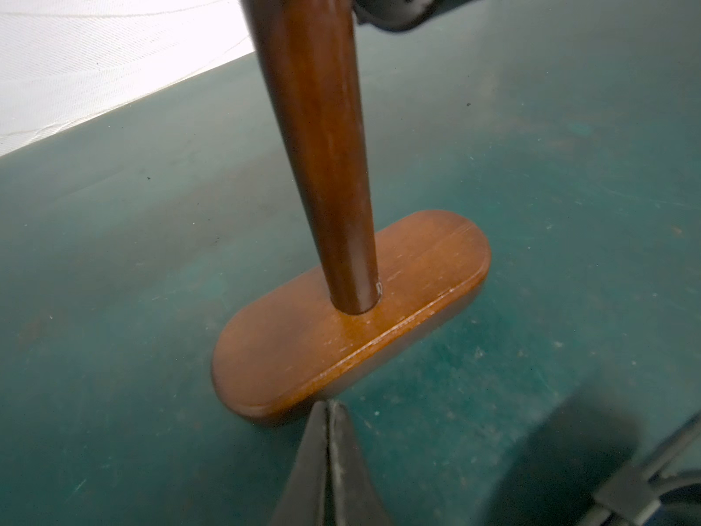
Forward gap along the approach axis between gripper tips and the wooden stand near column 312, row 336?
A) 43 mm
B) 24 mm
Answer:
B)
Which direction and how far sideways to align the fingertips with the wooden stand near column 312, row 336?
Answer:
6 mm left
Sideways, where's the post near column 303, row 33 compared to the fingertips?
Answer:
4 mm left
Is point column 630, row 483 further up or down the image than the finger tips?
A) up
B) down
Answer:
B)
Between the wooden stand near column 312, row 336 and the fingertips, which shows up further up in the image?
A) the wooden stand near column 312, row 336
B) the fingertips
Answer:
A)
